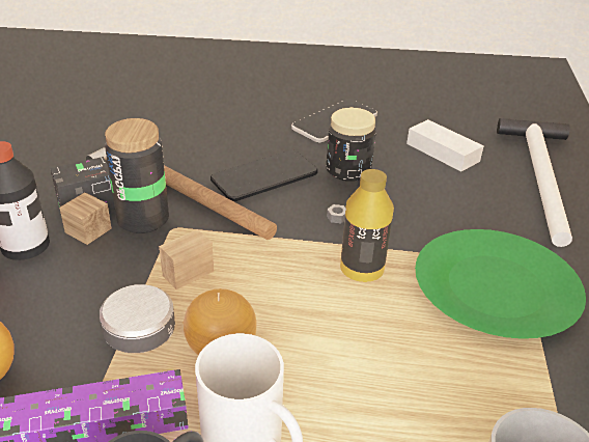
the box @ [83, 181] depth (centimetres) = 91.1
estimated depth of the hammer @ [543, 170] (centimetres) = 103.2
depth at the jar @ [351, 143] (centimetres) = 99.2
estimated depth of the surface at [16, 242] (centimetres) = 84.3
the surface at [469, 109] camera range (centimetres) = 124.0
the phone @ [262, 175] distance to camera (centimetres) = 102.9
